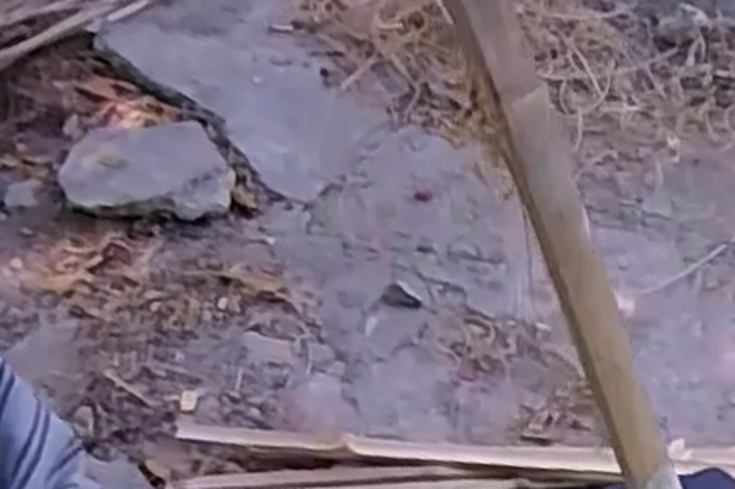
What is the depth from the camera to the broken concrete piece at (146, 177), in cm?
143.8
